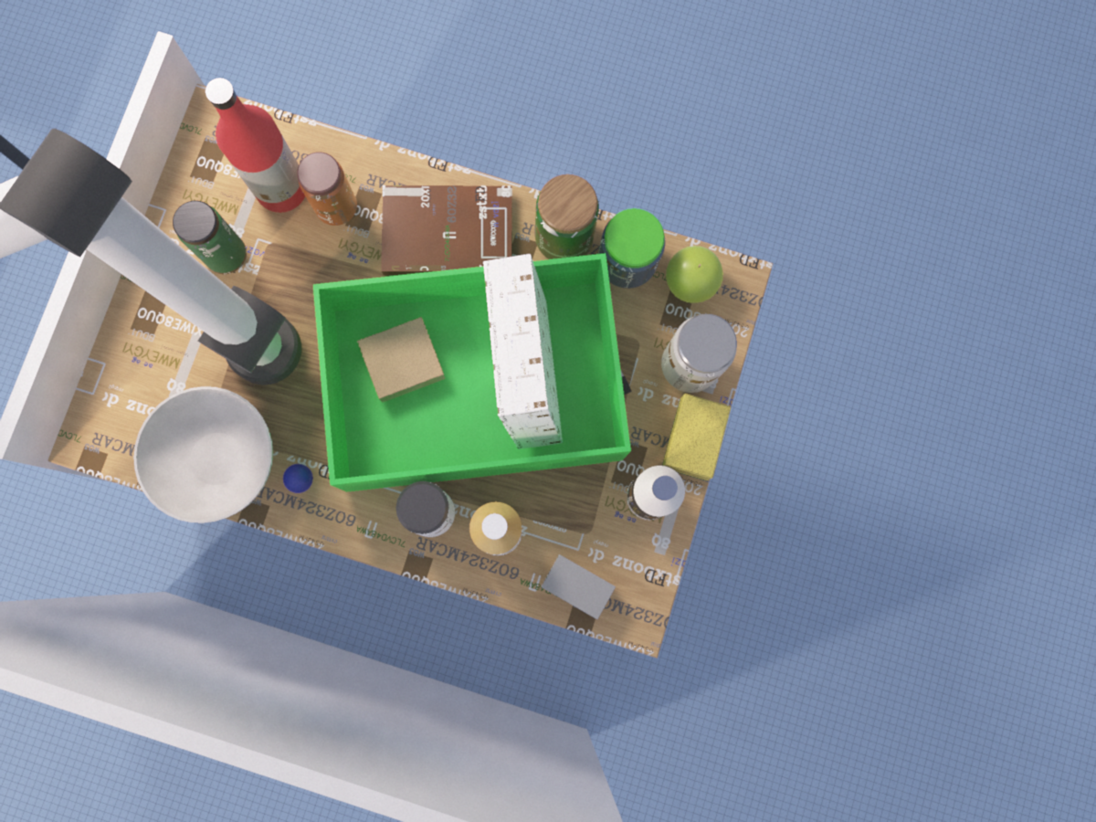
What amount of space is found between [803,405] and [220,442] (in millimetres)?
1259

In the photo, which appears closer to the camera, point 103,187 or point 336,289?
point 103,187

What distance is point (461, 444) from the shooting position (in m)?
1.43

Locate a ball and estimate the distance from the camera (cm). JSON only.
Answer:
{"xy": [298, 478], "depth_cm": 138.0}

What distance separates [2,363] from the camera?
2174 mm

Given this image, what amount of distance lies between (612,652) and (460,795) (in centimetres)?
96.0

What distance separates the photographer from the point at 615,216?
54.09 inches

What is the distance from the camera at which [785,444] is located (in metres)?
2.18

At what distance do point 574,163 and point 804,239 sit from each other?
1.725ft

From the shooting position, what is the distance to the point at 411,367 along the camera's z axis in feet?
4.62

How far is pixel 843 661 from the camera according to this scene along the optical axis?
211.9cm

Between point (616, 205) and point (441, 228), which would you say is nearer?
point (441, 228)

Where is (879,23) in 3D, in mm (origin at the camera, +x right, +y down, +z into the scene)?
(746, -872, 2333)

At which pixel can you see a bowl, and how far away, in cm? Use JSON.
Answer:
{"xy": [203, 455], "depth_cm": 141.6}

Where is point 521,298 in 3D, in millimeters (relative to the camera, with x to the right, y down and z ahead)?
(-34, -141, 1298)

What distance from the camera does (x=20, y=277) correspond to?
2.20 meters

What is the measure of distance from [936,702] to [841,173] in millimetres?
1135

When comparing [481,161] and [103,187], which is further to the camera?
[481,161]

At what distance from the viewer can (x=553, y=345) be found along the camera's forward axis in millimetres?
1451
